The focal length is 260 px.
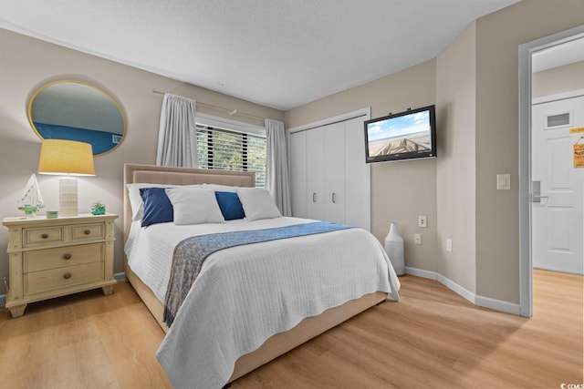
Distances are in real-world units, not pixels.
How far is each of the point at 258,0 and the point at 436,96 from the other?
2185 mm

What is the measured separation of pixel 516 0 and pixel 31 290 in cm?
468

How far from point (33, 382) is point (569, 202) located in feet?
17.0

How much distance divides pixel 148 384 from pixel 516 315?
2.72 meters

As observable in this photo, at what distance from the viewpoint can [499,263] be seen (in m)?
2.21

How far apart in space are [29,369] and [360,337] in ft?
6.64

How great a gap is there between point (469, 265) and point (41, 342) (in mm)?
3468

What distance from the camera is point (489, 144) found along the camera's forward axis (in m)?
2.26

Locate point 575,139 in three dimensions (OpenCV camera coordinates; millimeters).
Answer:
(3435, -664, 3104)

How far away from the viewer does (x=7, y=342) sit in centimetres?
172

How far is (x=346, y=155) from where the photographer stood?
3.92m

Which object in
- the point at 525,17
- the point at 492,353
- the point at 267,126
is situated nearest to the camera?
the point at 492,353

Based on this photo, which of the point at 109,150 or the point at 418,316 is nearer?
the point at 418,316

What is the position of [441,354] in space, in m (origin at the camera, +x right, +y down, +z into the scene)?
(0.93, 1.00, 1.60)

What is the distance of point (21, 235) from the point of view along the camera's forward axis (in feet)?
6.96

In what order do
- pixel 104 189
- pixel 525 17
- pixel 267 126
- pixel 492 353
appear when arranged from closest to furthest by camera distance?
pixel 492 353 < pixel 525 17 < pixel 104 189 < pixel 267 126

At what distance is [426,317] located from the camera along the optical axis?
6.85 ft

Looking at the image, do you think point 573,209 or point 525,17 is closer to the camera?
point 525,17

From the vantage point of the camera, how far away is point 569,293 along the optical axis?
2521mm

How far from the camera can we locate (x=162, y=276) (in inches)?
70.2

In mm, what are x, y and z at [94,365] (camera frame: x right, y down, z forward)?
(-1164, 1011, 1508)

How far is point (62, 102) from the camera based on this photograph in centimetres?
265
